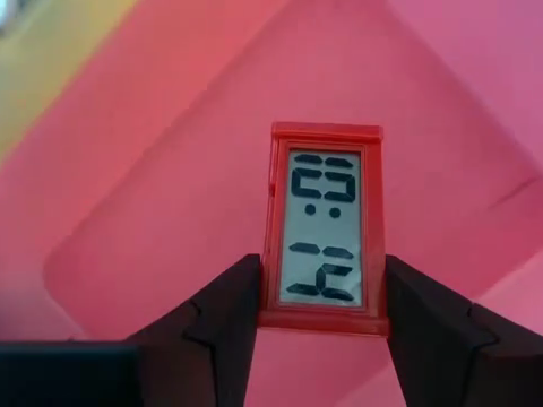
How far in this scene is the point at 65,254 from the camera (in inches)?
7.96

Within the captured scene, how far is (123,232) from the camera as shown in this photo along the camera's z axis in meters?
0.196

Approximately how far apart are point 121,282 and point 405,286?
16.5 cm

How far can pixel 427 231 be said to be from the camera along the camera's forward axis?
17.5 cm

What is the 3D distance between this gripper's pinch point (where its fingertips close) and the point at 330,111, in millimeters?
92

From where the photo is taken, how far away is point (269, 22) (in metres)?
0.172

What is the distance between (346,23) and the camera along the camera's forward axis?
16.8 cm

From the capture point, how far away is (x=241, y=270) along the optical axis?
0.303 ft

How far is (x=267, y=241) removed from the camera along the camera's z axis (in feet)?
0.334

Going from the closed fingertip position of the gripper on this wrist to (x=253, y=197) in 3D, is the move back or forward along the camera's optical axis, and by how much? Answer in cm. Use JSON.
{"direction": "forward", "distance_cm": 7.5}

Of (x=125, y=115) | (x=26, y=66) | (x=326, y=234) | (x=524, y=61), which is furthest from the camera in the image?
(x=125, y=115)

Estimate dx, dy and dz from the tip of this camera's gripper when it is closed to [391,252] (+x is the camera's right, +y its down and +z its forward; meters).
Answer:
(0.046, 0.004, 0.069)

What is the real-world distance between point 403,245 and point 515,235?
0.052 meters

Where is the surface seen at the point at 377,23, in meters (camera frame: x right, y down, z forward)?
(0.048, -0.083, 0.166)

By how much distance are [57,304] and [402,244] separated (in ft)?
0.624

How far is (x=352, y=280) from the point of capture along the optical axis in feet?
0.308

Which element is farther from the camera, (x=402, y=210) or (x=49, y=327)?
(x=49, y=327)

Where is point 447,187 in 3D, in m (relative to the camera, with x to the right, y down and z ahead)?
(0.083, -0.008, 0.171)

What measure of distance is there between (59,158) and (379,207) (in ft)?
0.551

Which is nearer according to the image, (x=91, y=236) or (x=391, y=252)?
(x=391, y=252)

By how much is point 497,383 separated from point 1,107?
177 millimetres

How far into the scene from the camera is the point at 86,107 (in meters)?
0.190

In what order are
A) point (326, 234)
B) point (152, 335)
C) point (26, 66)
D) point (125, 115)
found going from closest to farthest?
point (152, 335) < point (326, 234) < point (26, 66) < point (125, 115)

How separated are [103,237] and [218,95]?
0.098 meters

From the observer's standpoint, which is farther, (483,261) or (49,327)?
(49,327)

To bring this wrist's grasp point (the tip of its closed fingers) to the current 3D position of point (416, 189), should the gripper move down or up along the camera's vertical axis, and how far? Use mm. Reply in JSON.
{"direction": "up", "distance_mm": 27}

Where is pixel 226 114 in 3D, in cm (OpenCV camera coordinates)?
(-2.2, -4.4, 18.1)
